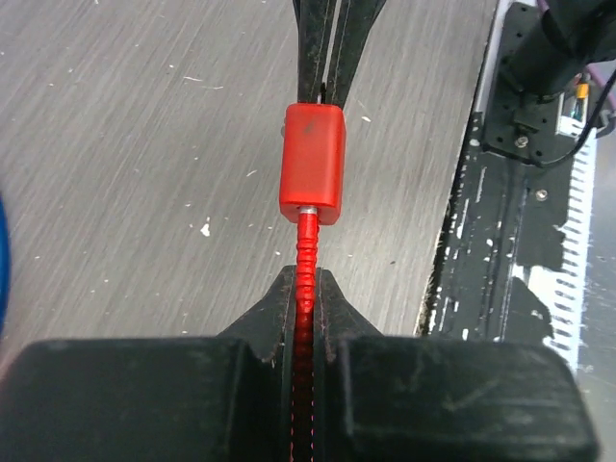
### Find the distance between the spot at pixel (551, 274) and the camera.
roughly 0.331 meters

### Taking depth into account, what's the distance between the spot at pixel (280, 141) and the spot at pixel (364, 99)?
roughly 0.097 meters

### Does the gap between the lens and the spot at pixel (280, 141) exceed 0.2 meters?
yes

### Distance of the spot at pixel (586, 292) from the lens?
roughly 0.329 meters

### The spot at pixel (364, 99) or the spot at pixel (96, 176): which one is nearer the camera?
the spot at pixel (96, 176)

